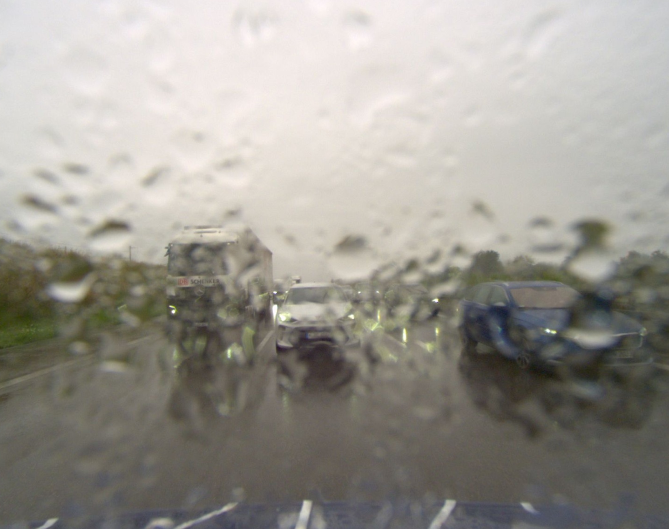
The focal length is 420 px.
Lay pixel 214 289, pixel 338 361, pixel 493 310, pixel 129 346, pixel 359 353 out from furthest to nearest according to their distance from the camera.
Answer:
pixel 214 289 > pixel 129 346 > pixel 359 353 > pixel 338 361 > pixel 493 310

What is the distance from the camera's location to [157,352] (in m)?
10.7

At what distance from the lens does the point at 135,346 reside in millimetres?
11991

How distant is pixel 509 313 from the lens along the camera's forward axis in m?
7.84

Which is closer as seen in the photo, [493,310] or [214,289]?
[493,310]

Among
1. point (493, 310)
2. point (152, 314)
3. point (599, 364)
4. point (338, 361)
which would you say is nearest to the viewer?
point (599, 364)

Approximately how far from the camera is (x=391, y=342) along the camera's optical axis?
11497 millimetres

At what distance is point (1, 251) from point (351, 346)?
22.0 m

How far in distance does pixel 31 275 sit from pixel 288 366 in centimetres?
1914

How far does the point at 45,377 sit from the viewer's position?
787cm

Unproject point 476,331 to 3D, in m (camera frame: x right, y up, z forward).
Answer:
(2.90, -1.39, 8.88)

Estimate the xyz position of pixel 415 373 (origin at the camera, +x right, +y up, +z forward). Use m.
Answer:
(1.45, -1.98, 7.71)

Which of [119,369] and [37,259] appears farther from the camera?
[37,259]

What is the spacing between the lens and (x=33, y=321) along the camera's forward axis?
17.6 metres

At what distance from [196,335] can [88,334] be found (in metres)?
5.73

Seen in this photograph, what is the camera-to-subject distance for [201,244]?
1443cm

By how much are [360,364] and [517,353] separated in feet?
9.87

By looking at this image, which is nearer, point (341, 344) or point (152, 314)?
point (341, 344)

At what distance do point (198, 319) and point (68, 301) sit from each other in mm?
10994

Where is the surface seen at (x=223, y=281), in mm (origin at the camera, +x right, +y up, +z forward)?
(-3802, -603, 14105)

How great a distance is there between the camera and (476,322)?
29.8ft

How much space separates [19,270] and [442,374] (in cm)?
2196

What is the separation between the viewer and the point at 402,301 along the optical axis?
19.4 meters
